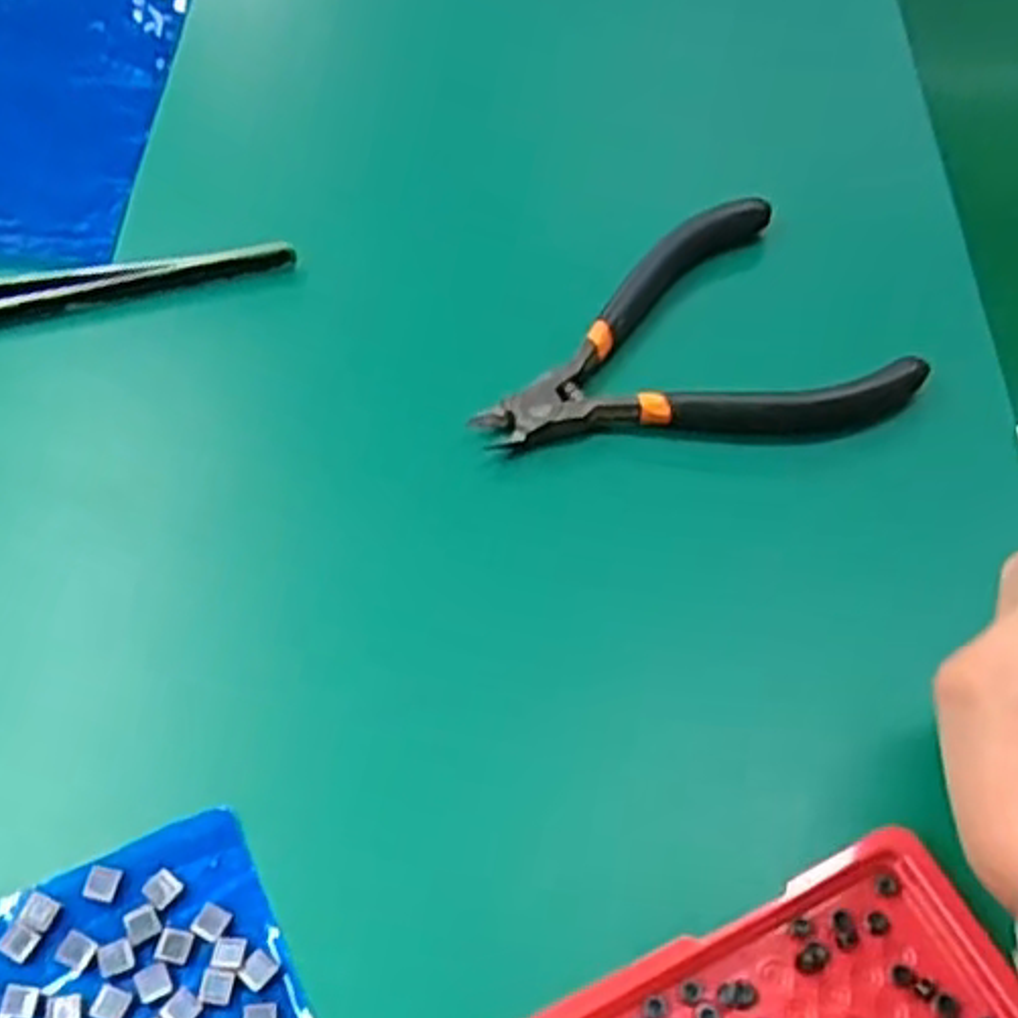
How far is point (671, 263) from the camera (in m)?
0.293
